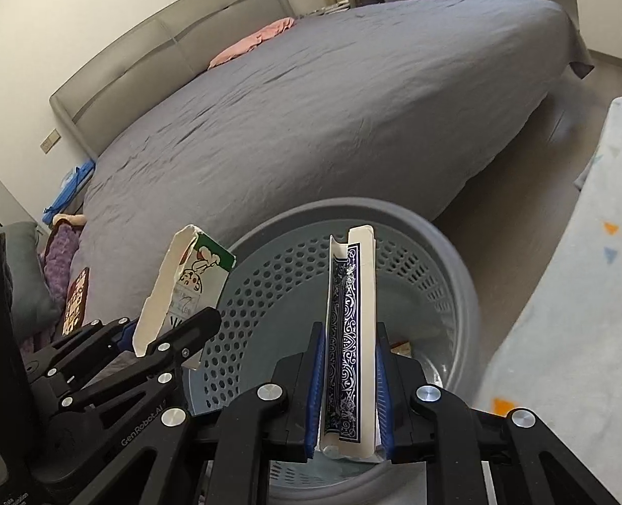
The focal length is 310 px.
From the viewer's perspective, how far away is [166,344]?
142mm

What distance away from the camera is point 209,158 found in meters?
0.487

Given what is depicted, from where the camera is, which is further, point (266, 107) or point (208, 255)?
point (266, 107)

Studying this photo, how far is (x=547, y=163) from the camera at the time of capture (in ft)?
2.597

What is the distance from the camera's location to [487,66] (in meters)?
0.469

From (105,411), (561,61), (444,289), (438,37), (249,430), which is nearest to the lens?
(249,430)

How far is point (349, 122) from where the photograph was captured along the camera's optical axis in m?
0.406

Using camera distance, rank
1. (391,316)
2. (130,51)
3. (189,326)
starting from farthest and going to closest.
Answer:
(130,51)
(391,316)
(189,326)

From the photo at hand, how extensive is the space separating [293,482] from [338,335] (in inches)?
6.36

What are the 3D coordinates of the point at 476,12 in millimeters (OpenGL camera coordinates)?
(456, 726, -611)

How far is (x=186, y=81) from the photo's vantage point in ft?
6.059

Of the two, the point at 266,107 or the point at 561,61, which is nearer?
the point at 266,107

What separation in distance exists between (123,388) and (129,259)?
1.149ft

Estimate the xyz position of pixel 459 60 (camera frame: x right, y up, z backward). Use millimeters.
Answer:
(264, 366, -449)

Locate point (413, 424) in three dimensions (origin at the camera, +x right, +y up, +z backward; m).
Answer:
(0.025, -0.044, -0.066)

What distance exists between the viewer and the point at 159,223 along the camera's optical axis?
42.2 centimetres

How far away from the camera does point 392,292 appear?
339 millimetres

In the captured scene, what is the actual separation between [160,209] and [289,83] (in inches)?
15.01

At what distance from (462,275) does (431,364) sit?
0.252 meters

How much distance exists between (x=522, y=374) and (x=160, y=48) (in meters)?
2.437

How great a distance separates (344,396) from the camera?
0.334ft

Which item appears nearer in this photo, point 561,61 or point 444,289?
point 444,289

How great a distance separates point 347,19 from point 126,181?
1.132 meters
